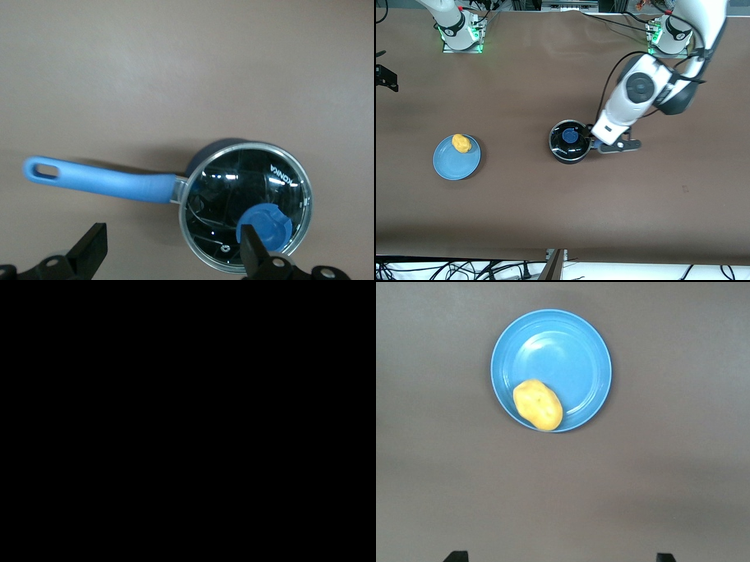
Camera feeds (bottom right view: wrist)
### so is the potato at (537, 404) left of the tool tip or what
Yes.

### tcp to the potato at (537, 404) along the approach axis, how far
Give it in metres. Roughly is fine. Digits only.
0.35

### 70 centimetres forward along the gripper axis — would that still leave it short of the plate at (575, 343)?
No.

